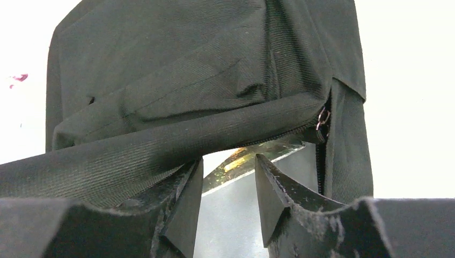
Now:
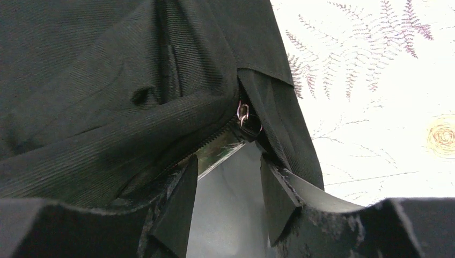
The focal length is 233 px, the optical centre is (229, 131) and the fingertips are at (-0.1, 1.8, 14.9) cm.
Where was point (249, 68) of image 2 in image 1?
[337, 78]
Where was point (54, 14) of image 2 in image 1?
[165, 11]
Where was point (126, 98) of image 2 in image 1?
[228, 89]
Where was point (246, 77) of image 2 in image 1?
[334, 86]
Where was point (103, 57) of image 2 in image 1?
[216, 53]
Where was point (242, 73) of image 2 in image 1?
[333, 83]
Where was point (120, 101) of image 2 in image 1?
[222, 91]
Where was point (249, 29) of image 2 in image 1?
[339, 42]
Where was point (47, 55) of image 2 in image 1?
[154, 43]
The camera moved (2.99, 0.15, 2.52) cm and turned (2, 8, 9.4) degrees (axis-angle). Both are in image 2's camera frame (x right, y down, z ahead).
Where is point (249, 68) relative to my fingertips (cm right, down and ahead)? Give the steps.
In image 1: (337, 78)
Lens distortion: small
Without the rotation = (337, 78) rotated by (-2, -8, -9.4) degrees = (290, 76)
Disparity in x = 290 − 249 = 41 px
Pixels from centre = 290 − 229 = 61 px
Depth = (focal length × move right − pixels from centre × move ahead) / disparity = (233 × 2.99 − 61 × 2.52) / 41 = (696.67 − 153.72) / 41 = 542.95 / 41 = 13.2 cm
Right of the camera = (x − centre x) × depth / focal length = (249 − 229) × 13.2 / 233 = 1.1 cm
Down from the camera = (y − centre y) × depth / focal length = (68 − 131) × 13.2 / 233 = -3.6 cm
Offset = (right, down, depth) − fingertips = (1.1, -3.6, 13.2) − (-0.1, 1.8, 14.9) = (1.2, -5.4, -1.7) cm
Is that point where the fingertips would close? no
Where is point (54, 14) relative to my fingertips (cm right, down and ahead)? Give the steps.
In image 1: (165, 11)
Lens distortion: small
Without the rotation = (165, 11) rotated by (-2, -8, -9.4) degrees = (111, 30)
Disparity in x = 111 − 54 = 57 px
Pixels from centre = 111 − 229 = -118 px
Depth = (focal length × move right − pixels from centre × move ahead) / disparity = (233 × 2.99 − (-118) × 2.52) / 57 = (696.67 − (-297.36)) / 57 = 994.03 / 57 = 17.4 cm
Right of the camera ≈ -13.3 cm
Down from the camera ≈ -8.9 cm
Offset = (right, down, depth) − fingertips = (-13.3, -8.9, 17.4) − (-0.1, 1.8, 14.9) = (-13.2, -10.7, 2.5) cm
Is that point where the fingertips would close? no
